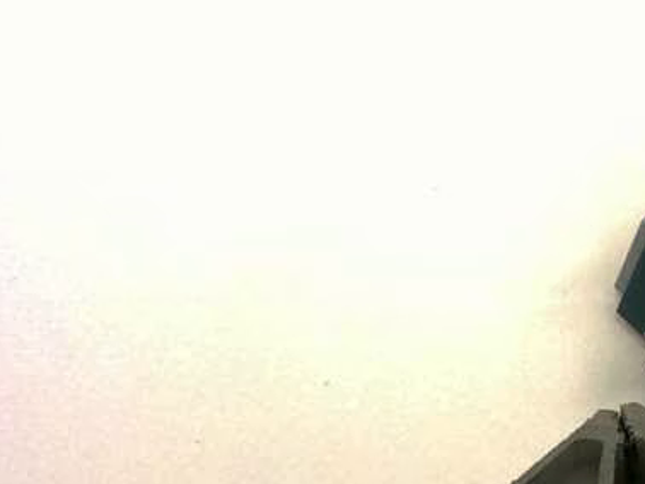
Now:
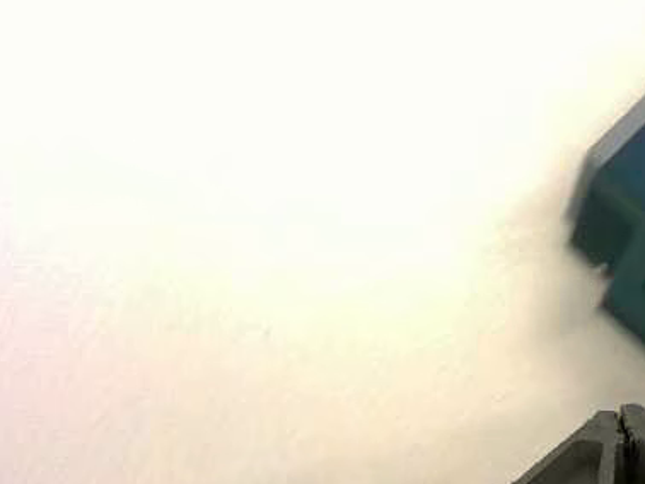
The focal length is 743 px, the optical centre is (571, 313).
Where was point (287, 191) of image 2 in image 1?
[355, 253]
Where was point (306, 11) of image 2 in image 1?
[381, 93]
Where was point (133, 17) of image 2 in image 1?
[227, 94]
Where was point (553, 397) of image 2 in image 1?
hidden
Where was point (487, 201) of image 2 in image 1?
[540, 270]
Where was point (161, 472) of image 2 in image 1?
out of view
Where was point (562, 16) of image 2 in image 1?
[614, 105]
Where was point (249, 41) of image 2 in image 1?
[329, 118]
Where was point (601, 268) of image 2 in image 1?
out of view
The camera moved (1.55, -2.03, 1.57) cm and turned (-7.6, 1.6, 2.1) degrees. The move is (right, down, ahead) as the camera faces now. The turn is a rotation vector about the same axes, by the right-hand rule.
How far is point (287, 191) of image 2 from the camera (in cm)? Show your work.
Same point in image 1: (355, 253)
Lens distortion: small
Without the rotation = (355, 253) rotated by (7.6, -1.6, -2.1) degrees = (324, 160)
Shift in x = 324 - 287 = 37 px
Pixels from centre = 324 - 571 = -247 px
Depth = (focal length × move right - pixels from centre × move ahead) / shift = (743 × 1.55 - (-247) × 1.57) / 37 = (1151.65 - (-387.79)) / 37 = 1539.44 / 37 = 41.6 cm
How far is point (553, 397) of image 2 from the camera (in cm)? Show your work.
Same point in image 1: hidden, so can't triangulate
Depth by eye ≈ 39.6 cm
